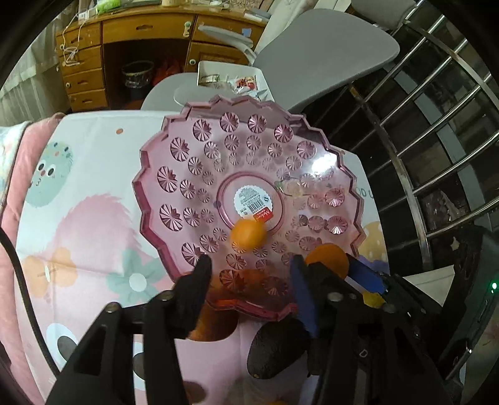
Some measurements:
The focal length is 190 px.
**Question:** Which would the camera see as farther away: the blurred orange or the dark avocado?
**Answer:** blurred orange

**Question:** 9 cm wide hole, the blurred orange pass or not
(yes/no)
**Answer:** Yes

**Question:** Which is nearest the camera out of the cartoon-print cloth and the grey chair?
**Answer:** cartoon-print cloth

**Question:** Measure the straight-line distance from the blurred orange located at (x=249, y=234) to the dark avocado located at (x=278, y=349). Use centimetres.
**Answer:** 12.5

